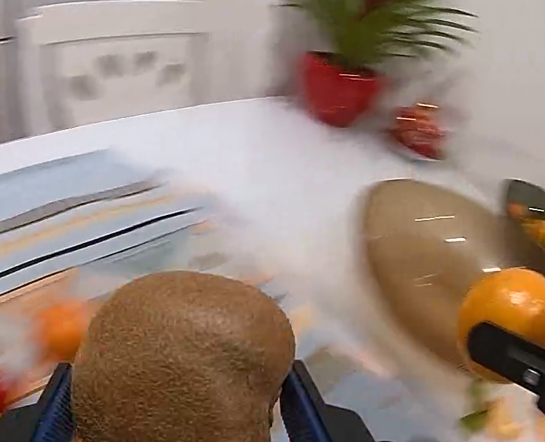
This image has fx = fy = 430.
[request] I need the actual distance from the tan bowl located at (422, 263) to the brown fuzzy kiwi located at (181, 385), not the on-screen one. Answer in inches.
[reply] 16.3
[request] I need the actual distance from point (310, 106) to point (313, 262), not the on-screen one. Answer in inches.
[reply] 17.1
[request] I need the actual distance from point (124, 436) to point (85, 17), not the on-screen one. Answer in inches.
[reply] 26.7
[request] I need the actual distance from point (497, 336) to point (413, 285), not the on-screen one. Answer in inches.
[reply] 10.7
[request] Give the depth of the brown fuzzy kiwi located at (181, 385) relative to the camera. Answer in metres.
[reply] 0.087
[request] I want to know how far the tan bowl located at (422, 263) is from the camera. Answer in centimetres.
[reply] 45.6
